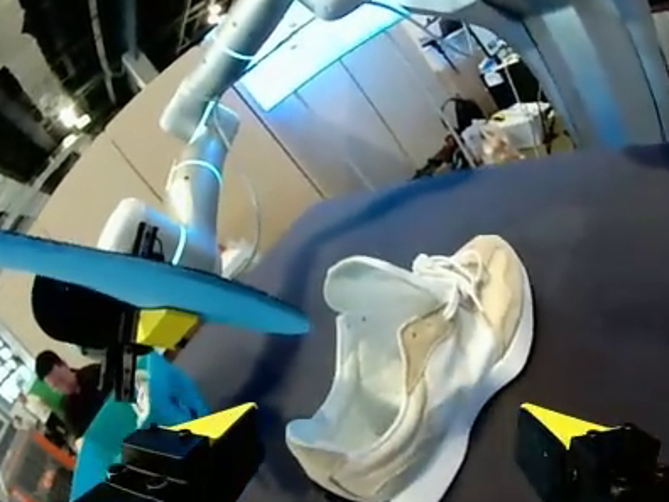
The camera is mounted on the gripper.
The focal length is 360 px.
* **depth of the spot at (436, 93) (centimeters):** 279.8
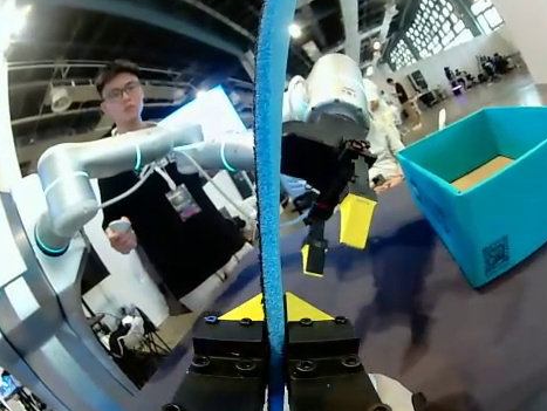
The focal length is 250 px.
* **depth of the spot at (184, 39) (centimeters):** 473.1
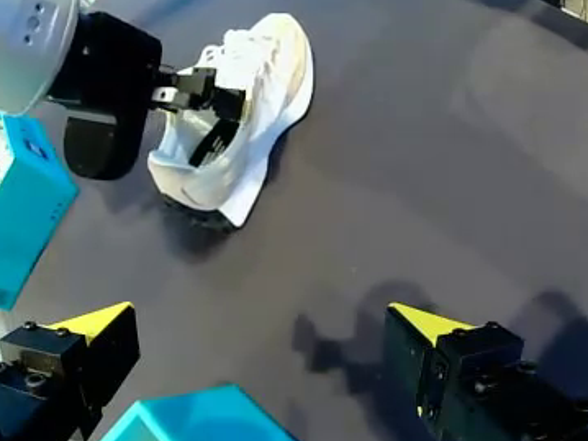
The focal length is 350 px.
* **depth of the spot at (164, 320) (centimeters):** 38.1
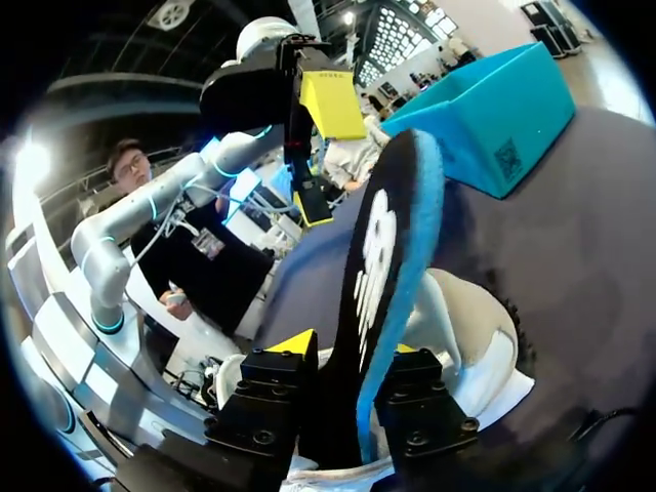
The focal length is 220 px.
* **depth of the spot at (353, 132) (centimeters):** 8.6
